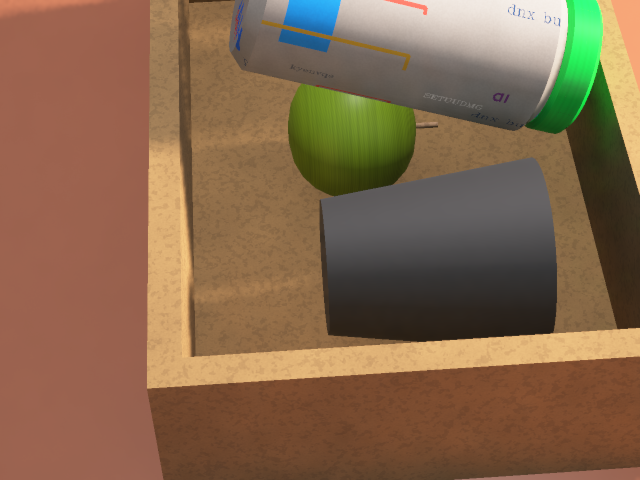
Q: In the actual world, the jar seen at <433, 54> is how far from the cup seen at <442, 257>, in millimetres?
A: 82
Q: Where along the depth axis is the jar seen at <433, 54>, counting from the camera, in millimetres?
A: 555
Q: Point <74, 46> is how far from point <191, 458>, in millimetres?
A: 271
Q: How far away from the viewer does the cup seen at <442, 257> sit, in millimetres?
A: 534
